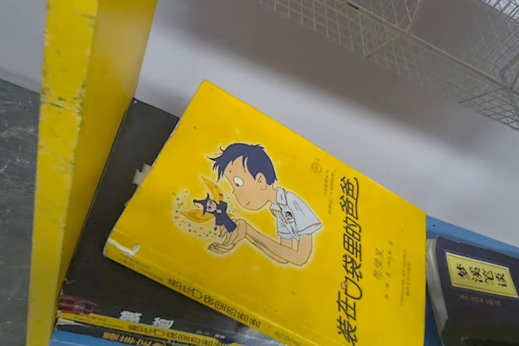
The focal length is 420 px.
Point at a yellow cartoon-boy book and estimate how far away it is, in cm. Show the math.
Location: (252, 222)
Opposite edges: (152, 167), (424, 301)
Size in the image = √((424 - 152)² + (301 - 167)²) = 303 px
Physical size ≈ 21.0 cm
Distance from the camera = focal length · physical size / size in the image = 420 · 21.0 / 303 = 29.1 cm
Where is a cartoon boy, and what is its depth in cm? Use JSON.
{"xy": [244, 162], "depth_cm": 29.9}
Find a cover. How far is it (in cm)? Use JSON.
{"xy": [486, 287], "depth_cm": 40.5}
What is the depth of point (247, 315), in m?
0.244
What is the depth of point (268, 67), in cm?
55.0
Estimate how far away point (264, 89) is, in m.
0.570
